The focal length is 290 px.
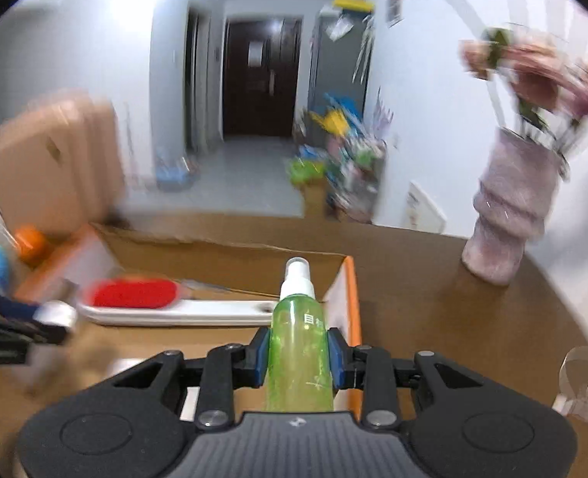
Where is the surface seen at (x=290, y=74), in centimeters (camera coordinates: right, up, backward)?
(-5.8, 259.9, -398.2)

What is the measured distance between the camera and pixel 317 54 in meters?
2.378

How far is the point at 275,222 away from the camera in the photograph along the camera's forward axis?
0.504 meters

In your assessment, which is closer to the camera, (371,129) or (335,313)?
(335,313)

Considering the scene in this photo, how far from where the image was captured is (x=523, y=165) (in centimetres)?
29.5

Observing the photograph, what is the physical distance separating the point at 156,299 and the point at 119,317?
0.049 m

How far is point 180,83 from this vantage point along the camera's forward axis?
2.777m

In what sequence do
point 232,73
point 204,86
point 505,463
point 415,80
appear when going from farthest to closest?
point 232,73 > point 204,86 > point 415,80 > point 505,463

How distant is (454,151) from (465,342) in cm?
90.0

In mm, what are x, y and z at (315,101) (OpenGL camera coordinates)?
(208, 1379, -2635)

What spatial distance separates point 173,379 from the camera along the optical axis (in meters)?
0.076

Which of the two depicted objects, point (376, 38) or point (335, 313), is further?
point (376, 38)

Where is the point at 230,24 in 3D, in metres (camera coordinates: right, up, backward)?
(-1.003, 3.438, -3.537)

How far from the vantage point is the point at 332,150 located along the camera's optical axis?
2551mm

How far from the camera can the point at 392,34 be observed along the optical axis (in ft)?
5.320

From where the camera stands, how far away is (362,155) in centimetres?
178.4

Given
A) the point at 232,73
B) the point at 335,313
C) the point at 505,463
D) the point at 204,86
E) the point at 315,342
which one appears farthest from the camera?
the point at 232,73

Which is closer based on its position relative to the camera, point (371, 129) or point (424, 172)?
point (424, 172)

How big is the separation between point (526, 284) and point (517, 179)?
0.224 m

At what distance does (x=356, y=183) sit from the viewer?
1.966m

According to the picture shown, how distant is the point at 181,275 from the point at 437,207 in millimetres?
1046

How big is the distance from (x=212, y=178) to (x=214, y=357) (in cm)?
307.6

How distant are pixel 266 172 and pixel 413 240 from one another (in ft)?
9.261
